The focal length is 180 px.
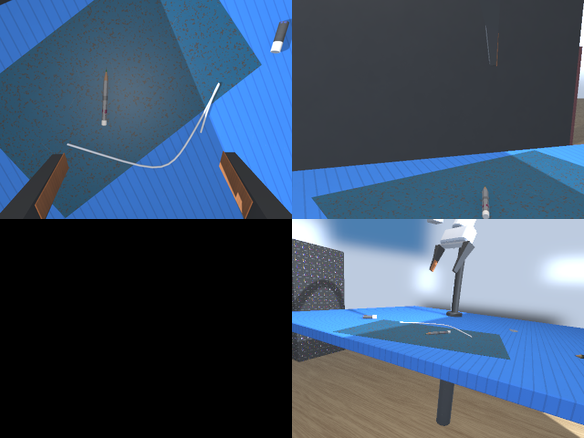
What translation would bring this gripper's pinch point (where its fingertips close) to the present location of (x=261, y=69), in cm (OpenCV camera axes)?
(20.3, -10.4, 19.4)

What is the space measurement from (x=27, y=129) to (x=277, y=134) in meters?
0.436

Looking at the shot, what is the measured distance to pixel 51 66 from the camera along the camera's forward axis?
0.292 metres

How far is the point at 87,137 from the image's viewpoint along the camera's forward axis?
30.7cm

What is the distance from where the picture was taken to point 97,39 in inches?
11.56

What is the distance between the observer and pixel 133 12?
0.294 m

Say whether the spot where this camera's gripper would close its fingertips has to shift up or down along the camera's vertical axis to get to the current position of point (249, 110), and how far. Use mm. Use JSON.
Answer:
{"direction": "up", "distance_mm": 32}

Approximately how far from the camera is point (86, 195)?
316 mm

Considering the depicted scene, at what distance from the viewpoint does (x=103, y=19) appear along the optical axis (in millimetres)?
291

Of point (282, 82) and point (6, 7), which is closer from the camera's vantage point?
point (6, 7)

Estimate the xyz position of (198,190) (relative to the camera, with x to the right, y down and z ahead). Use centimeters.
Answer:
(9.7, 14.6, 33.1)

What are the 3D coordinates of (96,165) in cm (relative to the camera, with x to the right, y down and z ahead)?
(-8.6, 9.6, 31.3)

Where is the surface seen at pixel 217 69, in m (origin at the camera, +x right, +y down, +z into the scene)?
(0.123, -0.068, 0.313)

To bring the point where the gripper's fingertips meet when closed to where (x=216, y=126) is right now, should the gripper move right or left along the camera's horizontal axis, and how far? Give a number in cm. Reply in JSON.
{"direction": "right", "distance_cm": 12.6}

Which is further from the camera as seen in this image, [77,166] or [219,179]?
[219,179]

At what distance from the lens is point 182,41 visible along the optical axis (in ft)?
0.997

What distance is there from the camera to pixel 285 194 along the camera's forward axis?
0.345 metres

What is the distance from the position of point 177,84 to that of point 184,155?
4.93 inches

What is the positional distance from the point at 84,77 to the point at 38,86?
7.5cm

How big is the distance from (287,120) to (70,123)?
1.261 ft

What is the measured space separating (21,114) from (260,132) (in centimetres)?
41.4

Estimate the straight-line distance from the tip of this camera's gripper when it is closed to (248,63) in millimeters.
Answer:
286

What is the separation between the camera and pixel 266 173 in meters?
0.338

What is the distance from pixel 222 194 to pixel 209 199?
0.025 metres
